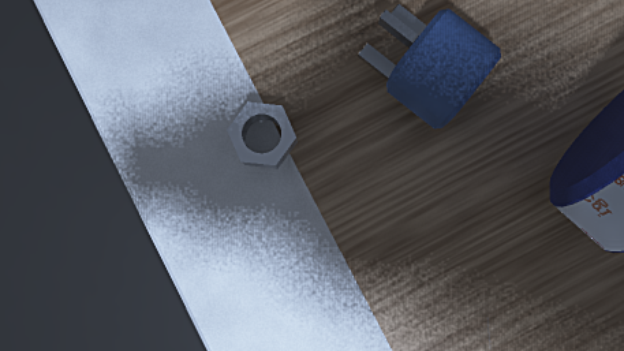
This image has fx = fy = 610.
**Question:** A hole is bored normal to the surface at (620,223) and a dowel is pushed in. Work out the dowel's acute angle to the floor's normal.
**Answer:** 65 degrees

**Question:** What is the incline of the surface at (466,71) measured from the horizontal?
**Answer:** 0 degrees

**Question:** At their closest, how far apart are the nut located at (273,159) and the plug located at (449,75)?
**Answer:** 4 cm

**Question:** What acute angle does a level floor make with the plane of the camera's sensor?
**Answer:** 5 degrees

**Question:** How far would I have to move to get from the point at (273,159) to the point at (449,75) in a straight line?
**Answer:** 8 cm

